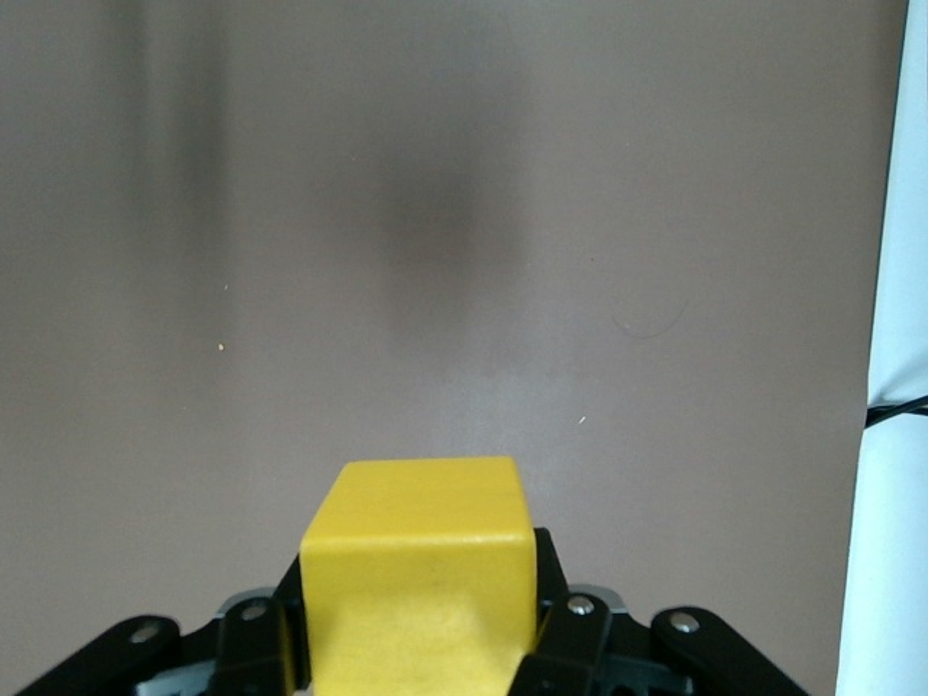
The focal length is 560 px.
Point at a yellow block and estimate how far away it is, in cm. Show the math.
Position in the image: (416, 550)
Endpoints: (304, 583), (534, 575)
Size in pixels = √((534 − 304)² + (583 − 575)²) = 230 px
Actual size ≈ 5.1 cm
Distance from the camera = focal length × actual size / size in pixels = 560 × 5.1 / 230 = 12.4 cm
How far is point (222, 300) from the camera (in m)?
0.408
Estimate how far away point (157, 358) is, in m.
0.413
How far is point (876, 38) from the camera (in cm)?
38.4
